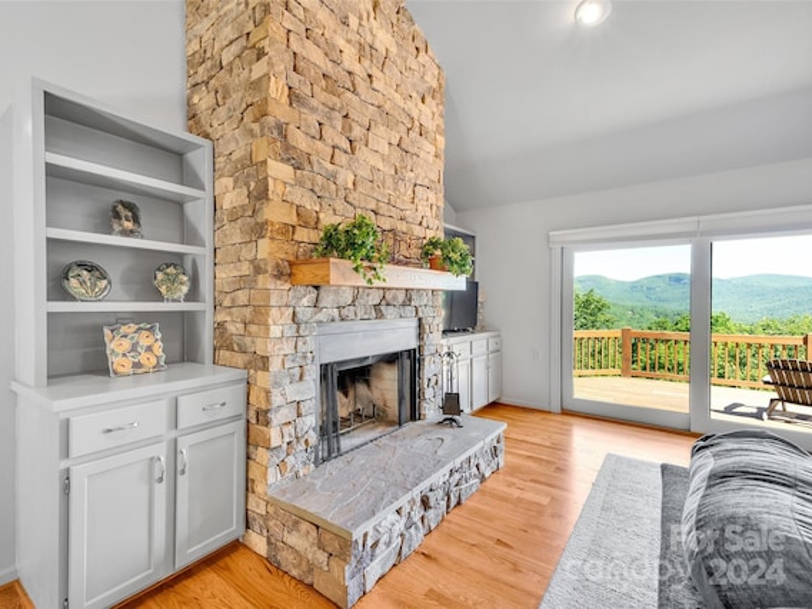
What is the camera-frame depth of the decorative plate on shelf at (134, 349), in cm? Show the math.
Edges: (105, 348), (163, 348)
Real size across the line of sight ≈ 29.5 cm
Size in the image = 163 - 105 = 58 px
Focal length ≈ 420 px
Distance = focal length · real size / size in the image = 420 · 29.5 / 58 = 213.6 cm
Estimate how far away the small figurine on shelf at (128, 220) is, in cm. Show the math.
Edges: (126, 200), (126, 236)
Real size across the line of sight ≈ 18.7 cm
Size in the image = 236 - 200 = 36 px
Distance = focal length · real size / size in the image = 420 · 18.7 / 36 = 218.2 cm
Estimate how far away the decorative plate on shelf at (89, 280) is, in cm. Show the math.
Edges: (61, 281), (111, 281)
Real size across the line of sight ≈ 24.1 cm
Size in the image = 111 - 61 = 50 px
Distance = focal length · real size / size in the image = 420 · 24.1 / 50 = 202.4 cm
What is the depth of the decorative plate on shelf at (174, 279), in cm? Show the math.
Edges: (171, 262), (171, 301)
Real size across the line of sight ≈ 21.7 cm
Size in the image = 301 - 262 = 39 px
Distance = focal length · real size / size in the image = 420 · 21.7 / 39 = 233.7 cm
